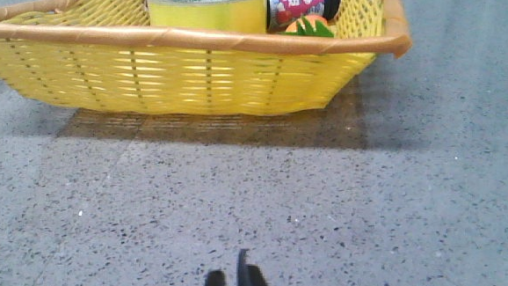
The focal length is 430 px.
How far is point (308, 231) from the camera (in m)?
0.216
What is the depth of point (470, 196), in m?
0.233
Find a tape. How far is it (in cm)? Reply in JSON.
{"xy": [207, 9], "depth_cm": 36.4}
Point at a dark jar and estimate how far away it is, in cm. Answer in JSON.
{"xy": [300, 0], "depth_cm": 44.9}
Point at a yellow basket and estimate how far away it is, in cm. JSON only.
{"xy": [169, 66], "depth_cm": 26.5}
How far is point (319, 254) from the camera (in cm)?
20.3
